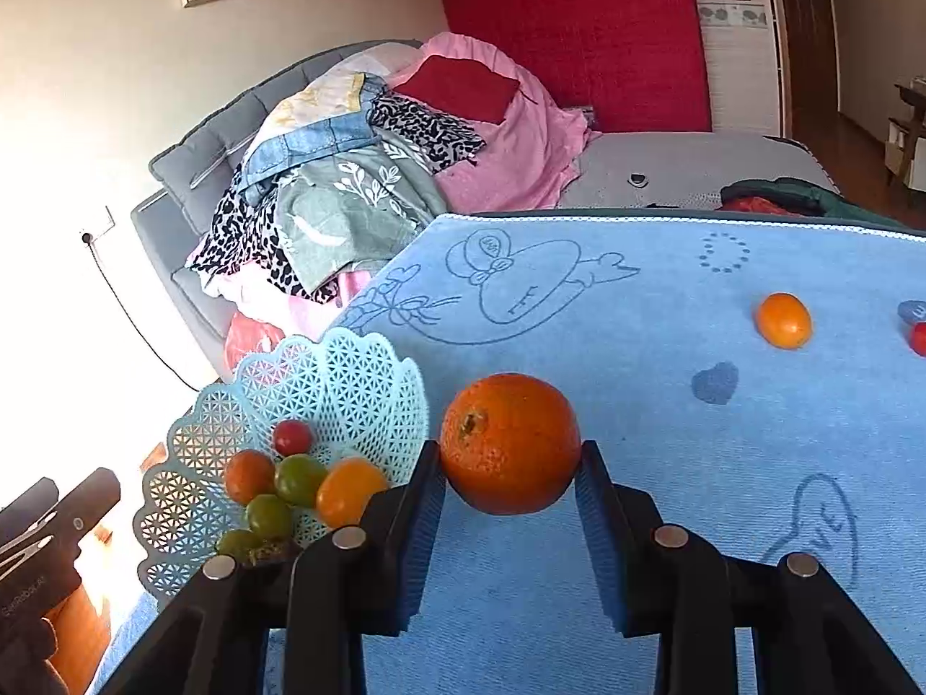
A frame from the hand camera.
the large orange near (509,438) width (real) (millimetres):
35
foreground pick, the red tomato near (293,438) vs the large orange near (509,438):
large orange
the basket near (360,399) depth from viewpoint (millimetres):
285
